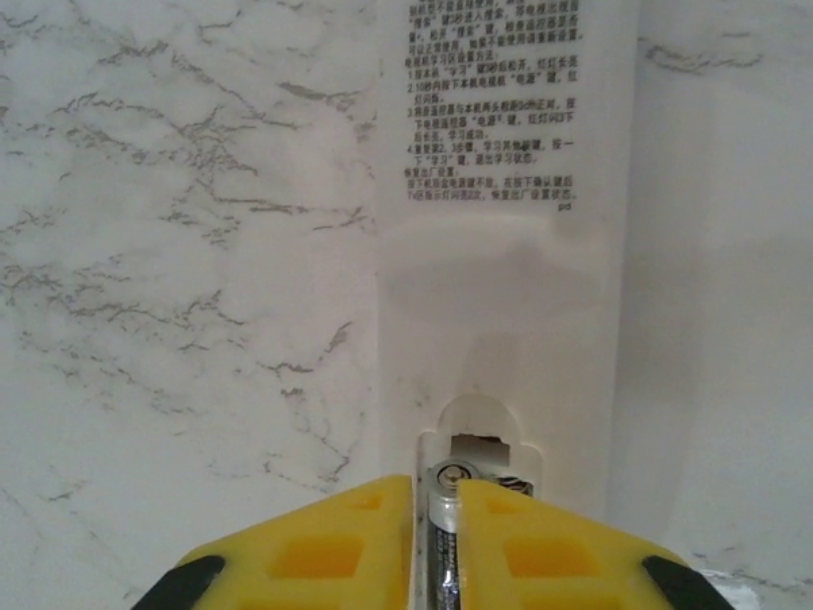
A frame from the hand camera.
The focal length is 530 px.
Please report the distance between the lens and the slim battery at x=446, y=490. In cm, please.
I'd estimate 10 cm.
